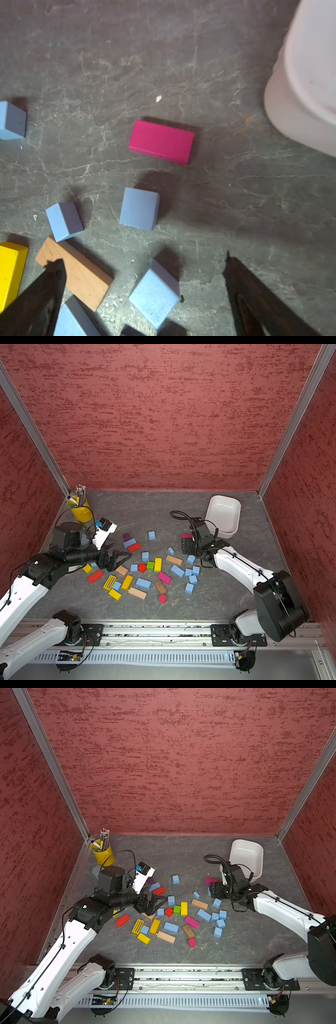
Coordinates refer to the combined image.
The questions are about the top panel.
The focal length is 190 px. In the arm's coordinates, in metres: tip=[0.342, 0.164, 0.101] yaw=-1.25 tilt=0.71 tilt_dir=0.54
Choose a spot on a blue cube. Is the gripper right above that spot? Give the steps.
Blue cube: pixel (154, 293)
Spot straight below the gripper: (161, 243)
Offset right in the image ≈ -0.003 m
Offset up in the image ≈ -0.030 m
Image right, in the arm's axes = (cos(yaw), sin(yaw)) = (cos(-1.25), sin(-1.25)) = (0.315, -0.949)
Image up, in the arm's axes = (-sin(yaw), cos(yaw)) = (0.949, 0.315)
Move = offset right × image right + offset up × image up = -0.003 × (0.315, -0.949) + (-0.030) × (0.949, 0.315) = (-0.029, -0.007) m
Goal = tip + move = (0.342, 0.164) + (-0.029, -0.007) = (0.313, 0.157) m
Length of the move = √((-0.029)² + (-0.007)²) = 0.030 m
Lined up (within 0.02 m)? 0.030 ≥ 0.02, so no
